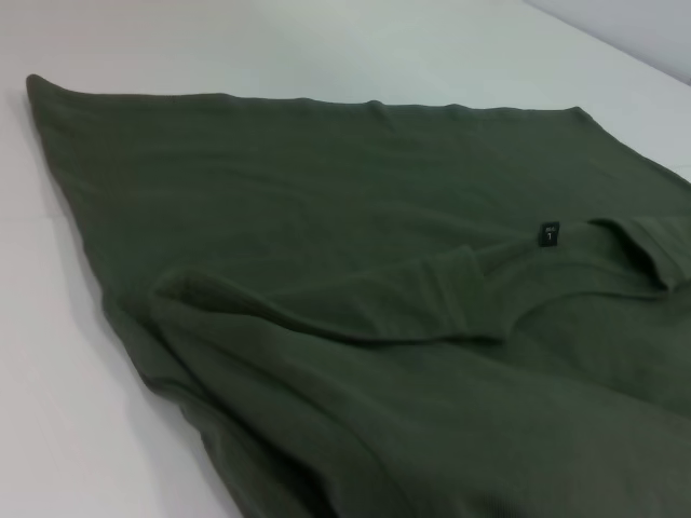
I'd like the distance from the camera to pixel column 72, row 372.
253 mm from the camera.

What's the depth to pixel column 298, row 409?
250 mm, roughly.

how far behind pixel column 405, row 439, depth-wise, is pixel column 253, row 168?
About 165 mm further away.

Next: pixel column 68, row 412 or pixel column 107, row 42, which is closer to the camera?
Pixel column 68, row 412 is closest.

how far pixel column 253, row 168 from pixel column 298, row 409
approx 208 mm

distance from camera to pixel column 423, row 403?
I'd estimate 278 mm.

